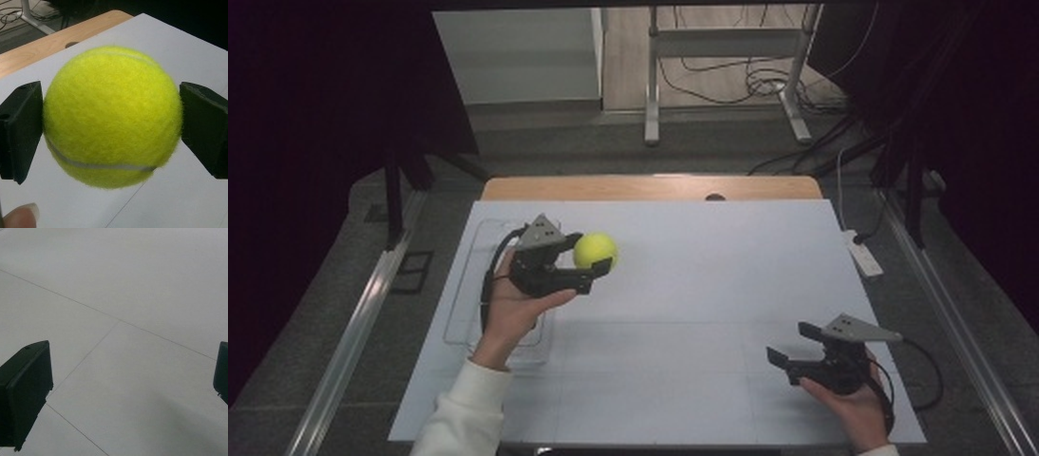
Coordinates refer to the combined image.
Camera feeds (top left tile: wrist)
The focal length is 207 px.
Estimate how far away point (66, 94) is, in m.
0.073
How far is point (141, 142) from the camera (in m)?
0.068
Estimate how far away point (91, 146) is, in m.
0.069
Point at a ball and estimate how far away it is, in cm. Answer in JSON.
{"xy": [111, 116], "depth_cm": 6.6}
